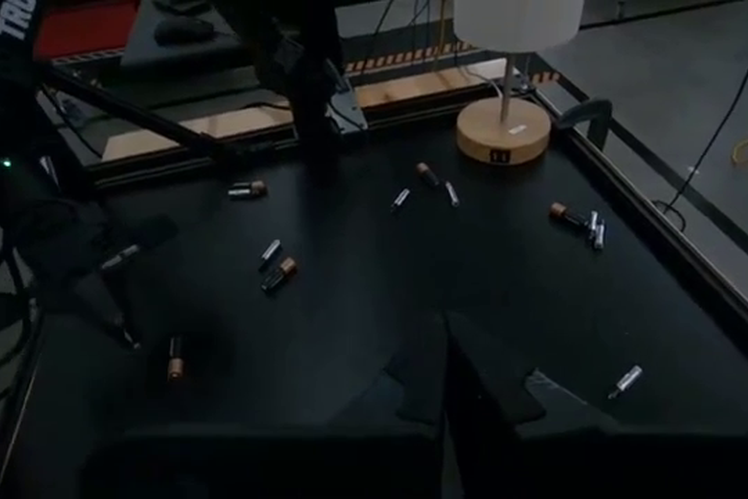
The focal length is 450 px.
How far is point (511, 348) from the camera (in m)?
0.46
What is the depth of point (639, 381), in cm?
42.6
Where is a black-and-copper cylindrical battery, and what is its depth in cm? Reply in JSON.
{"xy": [176, 362], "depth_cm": 46.1}
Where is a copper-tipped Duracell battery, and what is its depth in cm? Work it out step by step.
Position in the image: (284, 270)
Edges: (264, 290), (293, 261)
Apparent span = √((293 − 264)² + (290 − 261)²) = 41 px
Real span ≈ 4.9 cm
Distance = focal length × real span ÷ apparent span = 450 × 4.9 ÷ 41 = 53.8 cm
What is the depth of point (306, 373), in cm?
45.6
